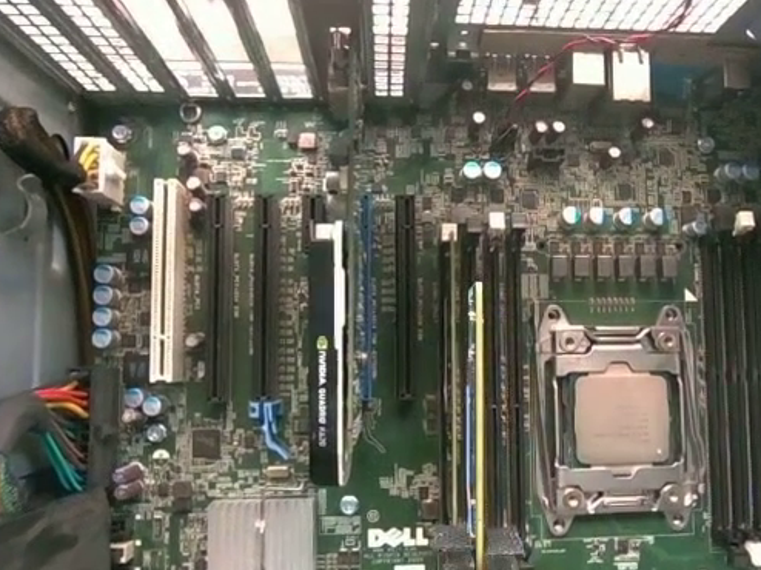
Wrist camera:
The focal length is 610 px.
The real width of the processor socket is roughly 1.7 inches.
The z-distance from the camera to the processor socket is 10.7 inches.
